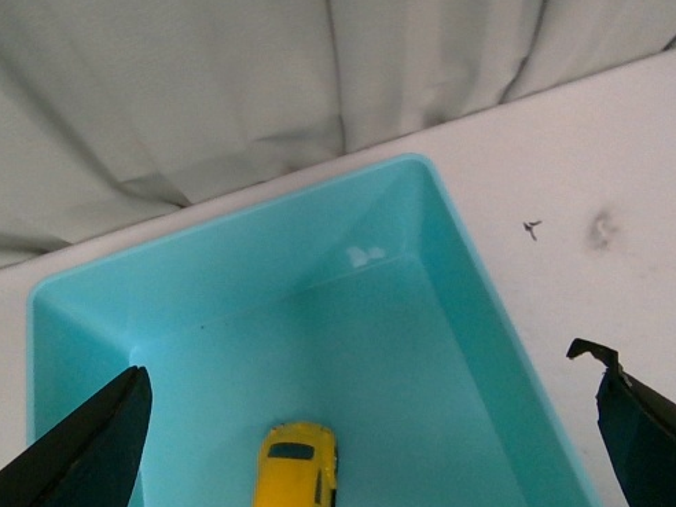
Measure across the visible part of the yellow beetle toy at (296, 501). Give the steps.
True size ≈ 4.6 cm
Opposite edges: (255, 497), (334, 505)
Size in pixels = √((334 − 255)² + (505 − 497)²) = 79 px
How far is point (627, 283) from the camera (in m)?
0.36
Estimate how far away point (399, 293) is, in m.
0.38
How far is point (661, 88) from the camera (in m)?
0.43
